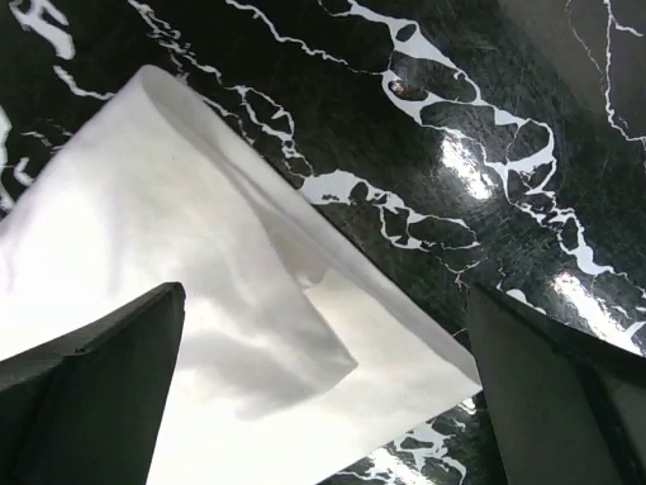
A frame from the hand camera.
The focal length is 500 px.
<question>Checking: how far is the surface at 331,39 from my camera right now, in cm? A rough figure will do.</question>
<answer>17</answer>
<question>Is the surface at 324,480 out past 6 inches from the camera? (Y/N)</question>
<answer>Y.</answer>
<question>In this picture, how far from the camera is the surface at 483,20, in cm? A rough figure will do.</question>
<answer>16</answer>
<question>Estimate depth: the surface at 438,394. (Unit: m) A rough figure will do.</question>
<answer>0.24</answer>
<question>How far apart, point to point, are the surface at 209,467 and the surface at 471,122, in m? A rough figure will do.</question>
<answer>0.23</answer>
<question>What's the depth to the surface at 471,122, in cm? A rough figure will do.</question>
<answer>18</answer>
